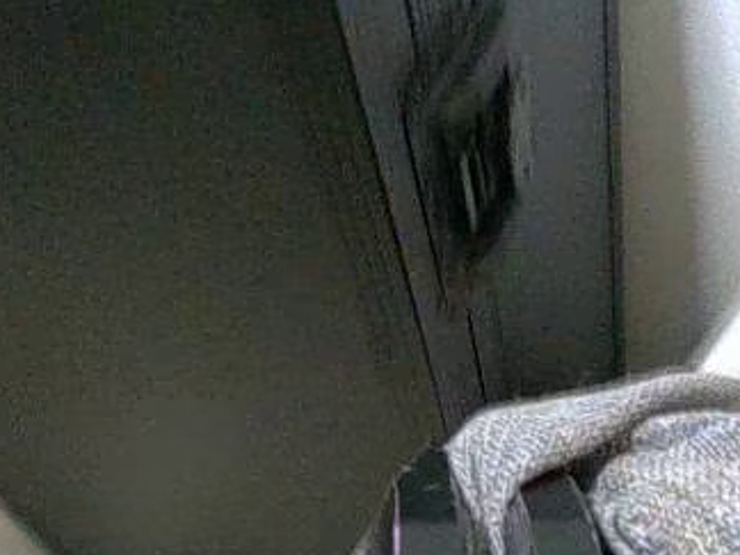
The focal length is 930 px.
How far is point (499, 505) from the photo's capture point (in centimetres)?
9.2

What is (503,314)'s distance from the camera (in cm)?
47.5

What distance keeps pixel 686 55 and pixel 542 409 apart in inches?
22.28

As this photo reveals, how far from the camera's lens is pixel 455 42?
0.375 m

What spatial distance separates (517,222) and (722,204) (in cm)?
28.5

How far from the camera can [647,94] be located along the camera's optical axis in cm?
65.0

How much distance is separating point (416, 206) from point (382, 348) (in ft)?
0.230

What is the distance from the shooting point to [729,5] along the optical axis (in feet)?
1.880

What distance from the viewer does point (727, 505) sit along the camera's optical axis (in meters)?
0.088

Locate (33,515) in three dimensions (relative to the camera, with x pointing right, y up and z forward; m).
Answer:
(-0.276, -0.195, 0.751)

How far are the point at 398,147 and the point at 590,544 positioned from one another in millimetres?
276

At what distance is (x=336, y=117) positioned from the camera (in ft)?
1.053

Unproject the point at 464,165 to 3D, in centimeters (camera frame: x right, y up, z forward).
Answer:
(4.1, 4.7, 40.1)

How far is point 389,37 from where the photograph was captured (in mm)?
329

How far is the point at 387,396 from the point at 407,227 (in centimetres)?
9.8

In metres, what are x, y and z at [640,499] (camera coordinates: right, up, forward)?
(0.027, -0.022, 0.090)

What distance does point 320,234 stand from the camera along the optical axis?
36.5cm

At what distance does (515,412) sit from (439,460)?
1.0 centimetres
